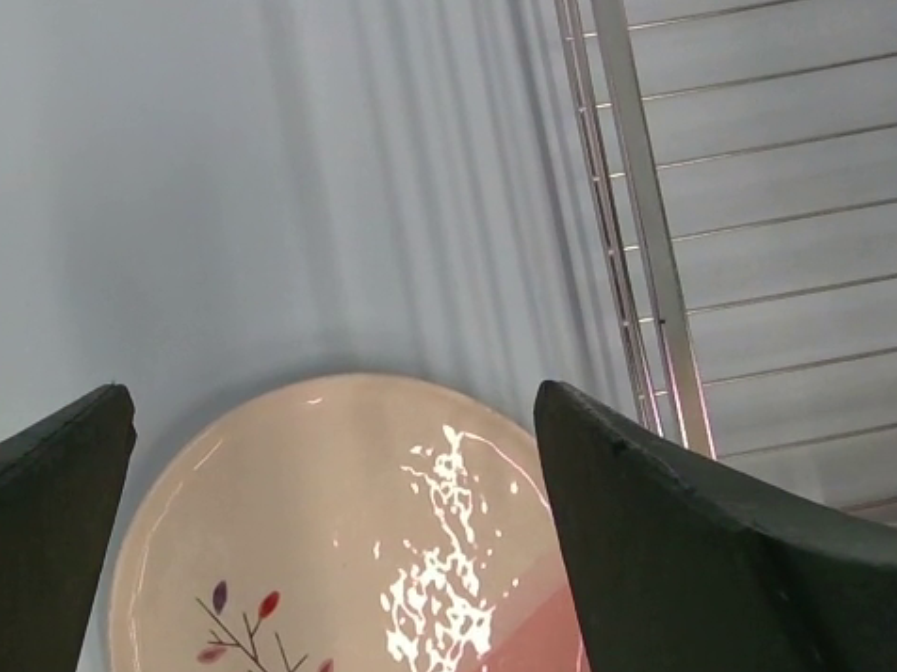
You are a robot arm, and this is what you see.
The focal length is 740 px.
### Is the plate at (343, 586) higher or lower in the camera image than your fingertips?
lower

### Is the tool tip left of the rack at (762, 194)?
yes

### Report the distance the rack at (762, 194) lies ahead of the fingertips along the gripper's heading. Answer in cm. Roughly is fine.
around 16 cm

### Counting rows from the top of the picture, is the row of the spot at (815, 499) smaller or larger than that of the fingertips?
larger

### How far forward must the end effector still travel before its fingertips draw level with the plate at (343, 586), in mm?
around 25 mm

